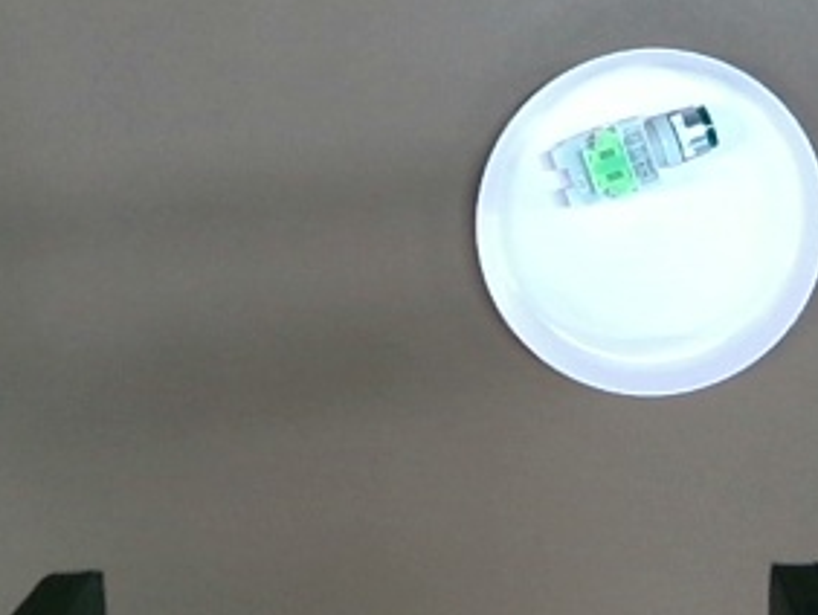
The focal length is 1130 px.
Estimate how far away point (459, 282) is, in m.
0.612
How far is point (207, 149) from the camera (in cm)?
60.4
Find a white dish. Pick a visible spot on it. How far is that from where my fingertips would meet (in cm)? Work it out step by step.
Where the fingertips would meet: pixel (440, 587), depth ≈ 16.4 cm
White dish: pixel (654, 291), depth ≈ 60.8 cm
Ahead = object depth − fingertip depth = 60.8 − 16.4 = 44.4 cm
Right of the fingertips ≈ 8.6 cm
Down from the fingertips ≈ 0.1 cm
Distance = √(ahead² + right² + down²) = √(44.4² + 8.6² + 0.1²) = 45.2 cm
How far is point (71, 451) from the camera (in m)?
0.623
